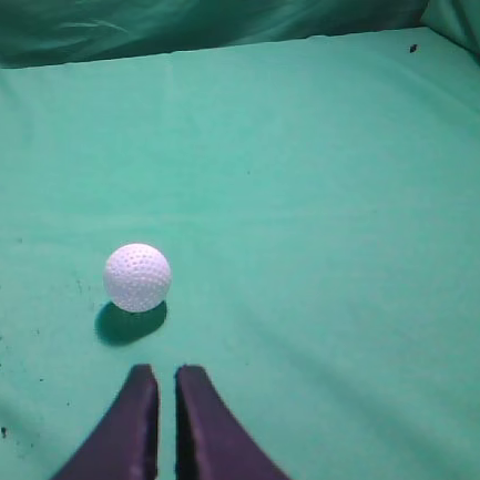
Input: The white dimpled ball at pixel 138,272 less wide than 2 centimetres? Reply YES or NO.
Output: NO.
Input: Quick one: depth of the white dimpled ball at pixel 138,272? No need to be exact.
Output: Around 30 centimetres.
